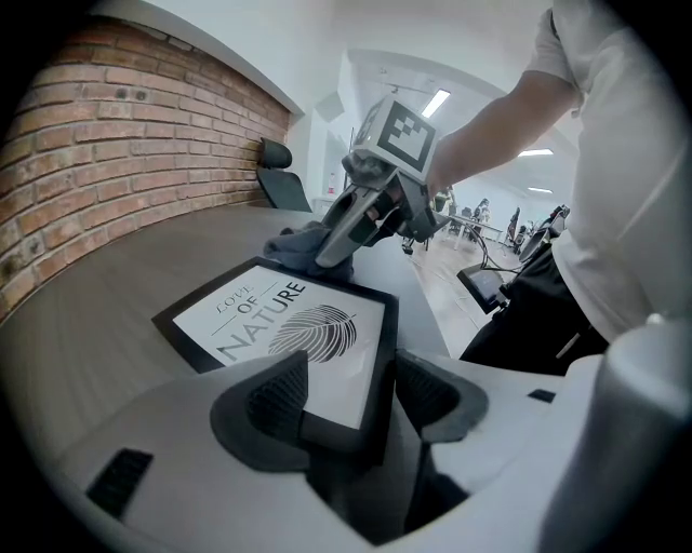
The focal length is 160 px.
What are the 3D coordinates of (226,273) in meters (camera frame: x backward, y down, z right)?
(-0.182, 0.002, -0.158)

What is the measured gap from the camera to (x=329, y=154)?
57.49 inches

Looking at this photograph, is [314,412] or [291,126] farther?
[291,126]

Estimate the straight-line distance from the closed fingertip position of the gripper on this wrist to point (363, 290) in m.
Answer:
0.090

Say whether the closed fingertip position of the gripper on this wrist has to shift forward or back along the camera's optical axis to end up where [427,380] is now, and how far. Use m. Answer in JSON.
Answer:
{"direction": "back", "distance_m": 0.049}

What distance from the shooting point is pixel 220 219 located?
0.422 m

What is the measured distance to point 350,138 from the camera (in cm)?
187.6

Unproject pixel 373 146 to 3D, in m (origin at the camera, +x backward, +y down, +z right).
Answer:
(-0.115, -0.104, 0.020)

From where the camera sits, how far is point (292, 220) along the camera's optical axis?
48.5 centimetres

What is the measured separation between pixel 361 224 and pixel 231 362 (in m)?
0.161

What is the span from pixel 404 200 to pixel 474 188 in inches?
196.99

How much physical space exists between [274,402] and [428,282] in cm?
214.3

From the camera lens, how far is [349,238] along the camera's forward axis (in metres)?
0.165

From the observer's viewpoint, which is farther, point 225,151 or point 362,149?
point 225,151

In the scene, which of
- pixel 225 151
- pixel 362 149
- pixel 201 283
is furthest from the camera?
pixel 225 151

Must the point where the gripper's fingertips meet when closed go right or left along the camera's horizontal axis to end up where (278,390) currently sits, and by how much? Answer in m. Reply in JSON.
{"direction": "left", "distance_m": 0.037}

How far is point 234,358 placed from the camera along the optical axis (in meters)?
0.095

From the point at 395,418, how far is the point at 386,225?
0.197m

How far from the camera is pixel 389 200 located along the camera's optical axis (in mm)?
159

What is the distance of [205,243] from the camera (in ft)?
0.866

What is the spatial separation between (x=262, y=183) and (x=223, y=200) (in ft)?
0.696

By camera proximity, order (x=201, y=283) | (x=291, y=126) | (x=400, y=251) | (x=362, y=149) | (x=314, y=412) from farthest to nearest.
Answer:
(x=291, y=126) → (x=400, y=251) → (x=201, y=283) → (x=362, y=149) → (x=314, y=412)

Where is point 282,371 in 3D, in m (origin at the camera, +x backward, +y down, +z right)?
(-0.061, 0.042, -0.028)

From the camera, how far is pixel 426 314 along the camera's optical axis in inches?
6.91

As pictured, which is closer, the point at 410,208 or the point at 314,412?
the point at 314,412

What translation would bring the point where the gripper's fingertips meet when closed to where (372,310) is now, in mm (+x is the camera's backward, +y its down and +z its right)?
(-54, -14, 16)

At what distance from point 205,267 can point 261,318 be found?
0.151m
